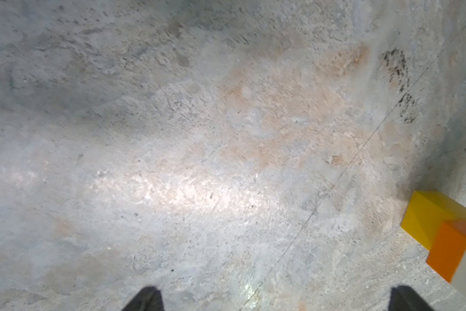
0.045 meters forward along the gripper axis — would that still leave it short of the yellow brick at column 430, row 209?
yes

In the left-right direction, how far is the orange brick at column 457, row 231 from the fingers?
That's 0.12 meters to the right.

Figure out whether the yellow brick at column 430, row 209 lies left or right of the hand.
Going by the photo, right.

